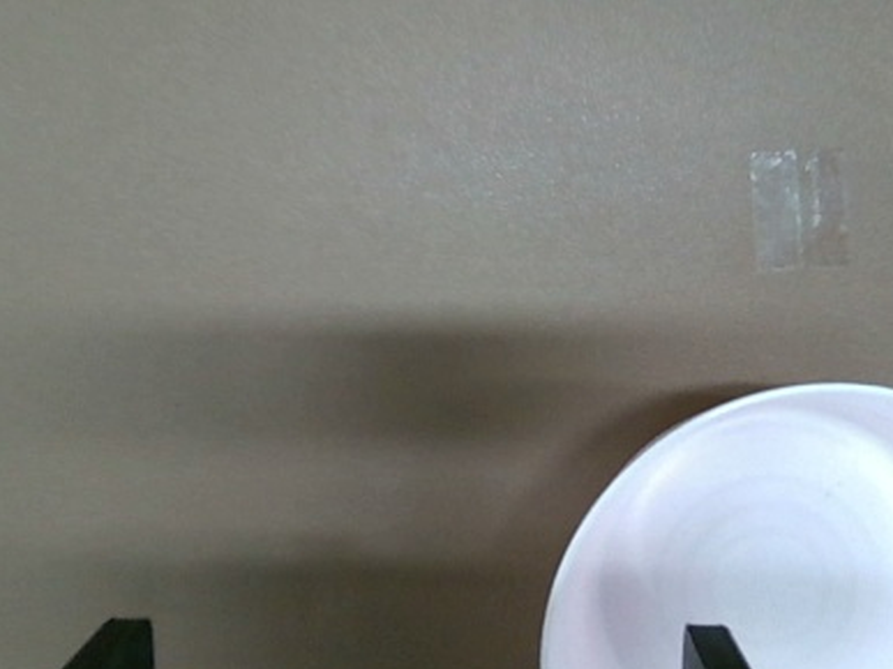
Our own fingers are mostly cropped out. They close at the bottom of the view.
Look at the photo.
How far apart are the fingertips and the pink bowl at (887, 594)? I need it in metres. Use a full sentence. The gap between the jaw tips and the pink bowl at (887, 594) is about 0.130 meters.
